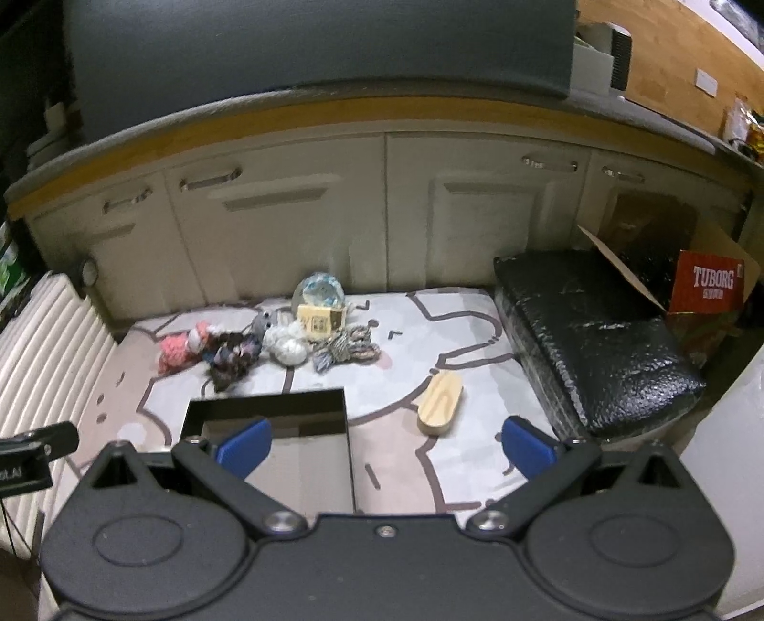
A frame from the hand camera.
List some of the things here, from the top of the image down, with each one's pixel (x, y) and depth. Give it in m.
wooden block: [318, 323], 0.536 m
gray rope toy: [354, 343], 0.505 m
white plush toy: [288, 344], 0.498 m
pink plush toy: [180, 351], 0.490 m
dark yarn bundle: [230, 356], 0.466 m
black wrapped package: [602, 362], 0.409 m
wooden block: [437, 409], 0.431 m
black open box: [307, 468], 0.389 m

